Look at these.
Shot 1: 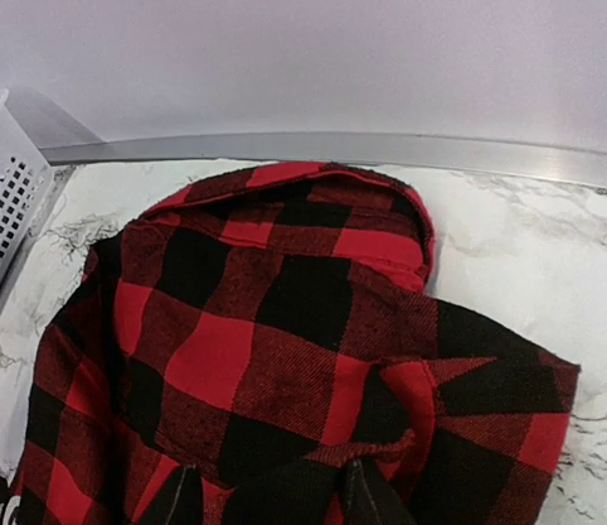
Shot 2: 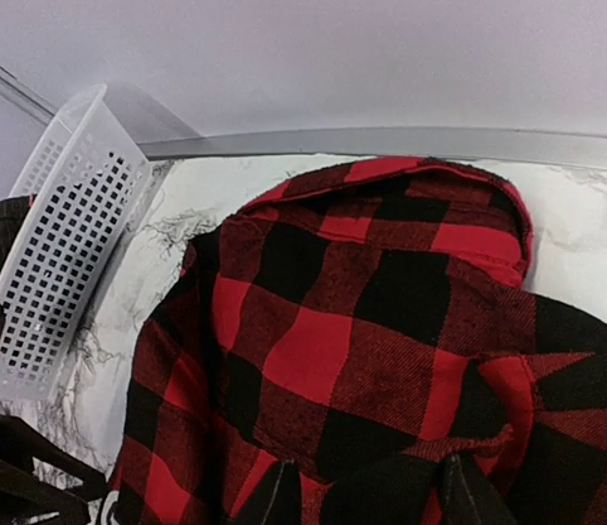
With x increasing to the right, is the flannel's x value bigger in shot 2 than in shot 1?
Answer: yes
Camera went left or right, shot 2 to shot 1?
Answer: right
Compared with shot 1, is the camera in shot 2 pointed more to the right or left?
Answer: left
